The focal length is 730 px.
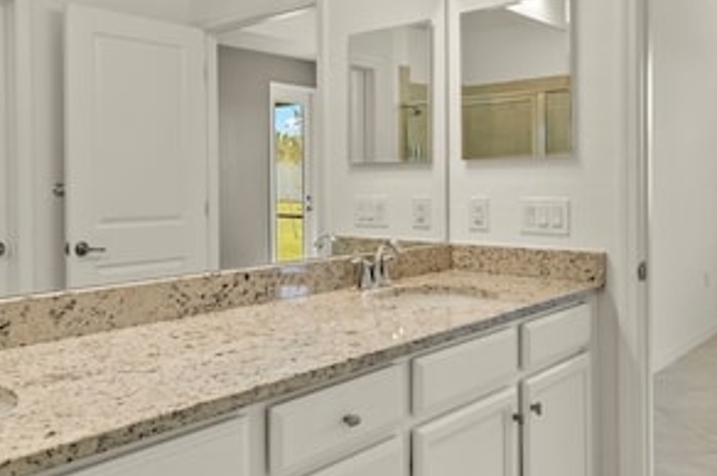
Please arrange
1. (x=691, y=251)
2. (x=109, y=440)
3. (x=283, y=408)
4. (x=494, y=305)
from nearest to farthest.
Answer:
(x=109, y=440) < (x=283, y=408) < (x=494, y=305) < (x=691, y=251)

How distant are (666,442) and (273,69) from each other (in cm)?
264

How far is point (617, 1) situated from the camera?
2420 mm

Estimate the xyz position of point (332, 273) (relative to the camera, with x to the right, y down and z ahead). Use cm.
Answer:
(-9, 11, 229)

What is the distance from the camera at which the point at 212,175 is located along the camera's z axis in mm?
1880

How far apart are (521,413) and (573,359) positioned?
392 mm

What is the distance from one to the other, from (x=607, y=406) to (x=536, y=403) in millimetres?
525

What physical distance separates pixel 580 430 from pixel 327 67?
1348 mm

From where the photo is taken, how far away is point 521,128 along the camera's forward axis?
265cm

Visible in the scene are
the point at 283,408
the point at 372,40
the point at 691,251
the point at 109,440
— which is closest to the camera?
the point at 109,440

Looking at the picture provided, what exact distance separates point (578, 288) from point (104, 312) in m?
1.43

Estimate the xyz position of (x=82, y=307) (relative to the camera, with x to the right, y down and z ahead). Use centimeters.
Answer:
(-60, 15, 153)

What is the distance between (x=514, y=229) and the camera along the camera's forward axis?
268cm

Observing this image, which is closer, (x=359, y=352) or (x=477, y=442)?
(x=359, y=352)

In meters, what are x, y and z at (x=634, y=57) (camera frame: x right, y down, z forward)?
(0.84, -0.57, 2.41)

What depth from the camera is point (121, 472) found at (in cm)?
97

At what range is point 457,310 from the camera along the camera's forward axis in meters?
1.94

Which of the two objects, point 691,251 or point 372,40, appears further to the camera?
point 691,251

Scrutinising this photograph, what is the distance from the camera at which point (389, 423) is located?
1531 millimetres

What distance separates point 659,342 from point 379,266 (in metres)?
3.23

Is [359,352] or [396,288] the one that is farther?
[396,288]

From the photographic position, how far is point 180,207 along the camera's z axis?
5.89ft

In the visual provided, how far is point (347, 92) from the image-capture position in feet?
7.82
